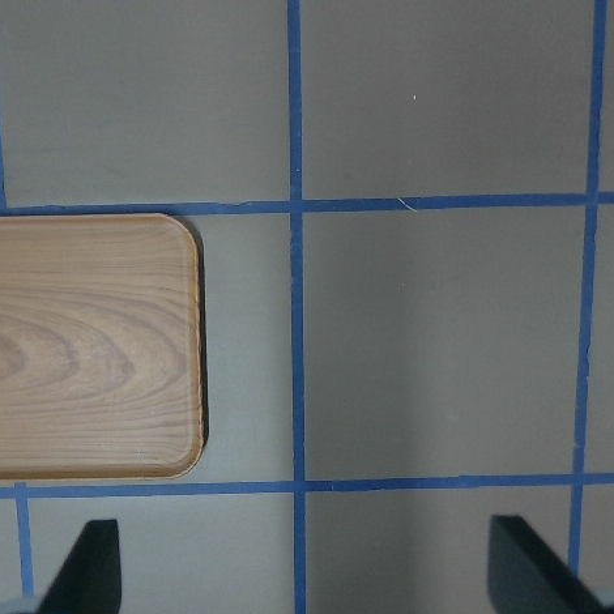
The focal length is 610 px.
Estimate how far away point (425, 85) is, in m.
0.486
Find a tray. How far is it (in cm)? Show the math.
Position in the image: (7, 346)
Endpoints: (14, 217), (19, 478)
Size in the image = sqrt((19 - 14)^2 + (478 - 217)^2) = 261 px
True size ≈ 22.4 cm
Depth = focal length * true size / size in the image = 610 * 22.4 / 261 = 52.4 cm
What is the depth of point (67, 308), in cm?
50.7
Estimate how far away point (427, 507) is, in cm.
53.0
